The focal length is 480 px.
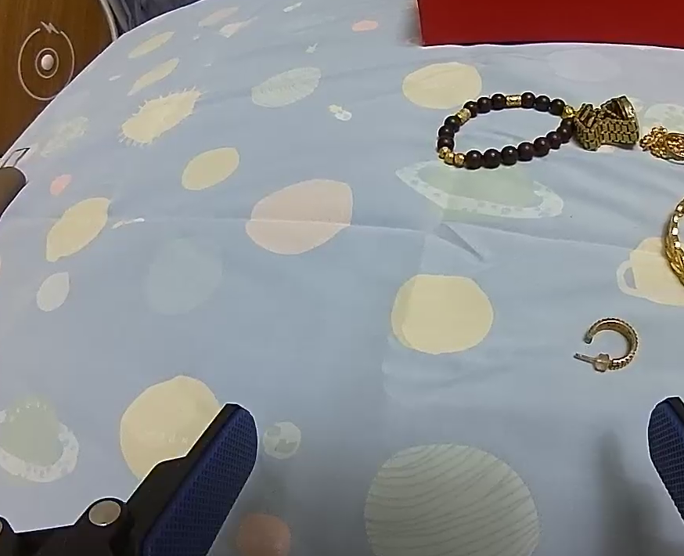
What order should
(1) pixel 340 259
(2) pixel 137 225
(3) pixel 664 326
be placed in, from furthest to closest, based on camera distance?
1. (2) pixel 137 225
2. (1) pixel 340 259
3. (3) pixel 664 326

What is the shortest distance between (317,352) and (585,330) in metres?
0.091

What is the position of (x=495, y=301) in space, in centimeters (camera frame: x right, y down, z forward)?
(5.2, 0.8, 16.0)

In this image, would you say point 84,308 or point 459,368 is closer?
point 459,368

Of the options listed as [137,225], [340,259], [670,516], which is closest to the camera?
[670,516]

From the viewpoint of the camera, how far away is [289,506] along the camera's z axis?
5.31 inches

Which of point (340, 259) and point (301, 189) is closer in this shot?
point (340, 259)

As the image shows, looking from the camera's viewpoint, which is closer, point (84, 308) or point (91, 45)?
point (84, 308)

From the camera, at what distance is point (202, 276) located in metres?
0.205

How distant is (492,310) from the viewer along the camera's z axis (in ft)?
0.520

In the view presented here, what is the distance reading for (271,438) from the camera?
15.1 cm

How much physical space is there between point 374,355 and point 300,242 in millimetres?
65

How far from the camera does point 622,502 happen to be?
108mm

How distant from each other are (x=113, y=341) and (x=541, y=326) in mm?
174

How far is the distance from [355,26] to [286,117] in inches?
4.88

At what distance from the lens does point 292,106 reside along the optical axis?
0.274m

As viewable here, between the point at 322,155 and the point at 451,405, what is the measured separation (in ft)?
0.473

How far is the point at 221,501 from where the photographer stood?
0.100 meters

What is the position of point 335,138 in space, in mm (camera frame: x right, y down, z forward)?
(-5, -71, 243)

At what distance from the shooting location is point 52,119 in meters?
0.401

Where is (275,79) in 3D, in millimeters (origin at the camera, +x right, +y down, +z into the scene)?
(-50, -131, 306)

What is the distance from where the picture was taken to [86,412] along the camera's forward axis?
0.177 m

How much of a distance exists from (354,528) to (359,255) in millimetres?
101
